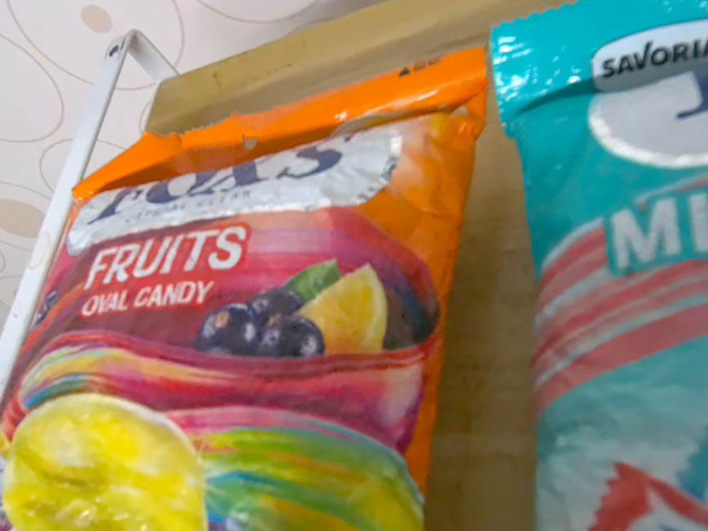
**Question:** What's farther from the viewpoint: the spot at (452, 99) or the spot at (413, 278)?
a. the spot at (452, 99)
b. the spot at (413, 278)
**Answer:** a

**Question:** Find the real distance, not the image one, between the spot at (442, 447) and the spot at (198, 289).
a. 106mm
b. 61mm
c. 184mm
d. 318mm
**Answer:** b

**Question:** Let me know the depth of the spot at (226, 197).
a. 123mm
b. 193mm
**Answer:** a

**Question:** how far between the spot at (452, 99) and the spot at (104, 505)
a. 195mm
b. 106mm
**Answer:** b

**Question:** does the spot at (198, 289) sit further than 180mm away from the lens
a. Yes
b. No
**Answer:** b

